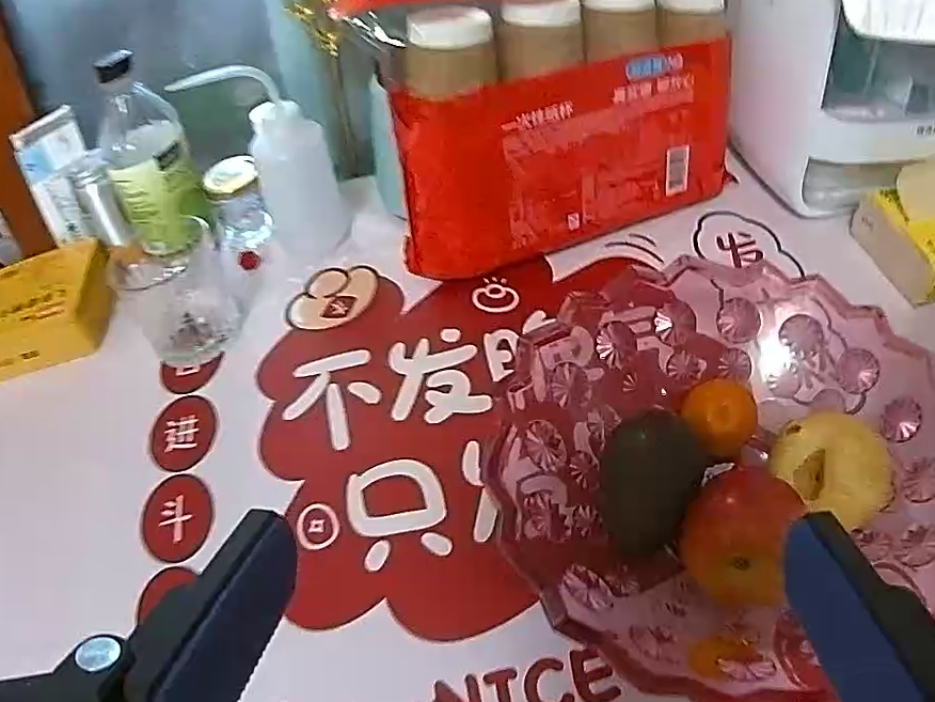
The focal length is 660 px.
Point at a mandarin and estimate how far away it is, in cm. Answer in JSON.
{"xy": [719, 416], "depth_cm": 36.1}
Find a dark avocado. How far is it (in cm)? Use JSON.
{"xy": [643, 472], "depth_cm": 31.9}
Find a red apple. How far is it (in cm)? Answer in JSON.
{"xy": [733, 536], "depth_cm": 29.1}
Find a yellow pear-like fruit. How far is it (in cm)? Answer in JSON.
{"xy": [840, 467], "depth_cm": 30.3}
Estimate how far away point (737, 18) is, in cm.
50.3
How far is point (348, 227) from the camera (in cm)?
54.3
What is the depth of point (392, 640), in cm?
31.2
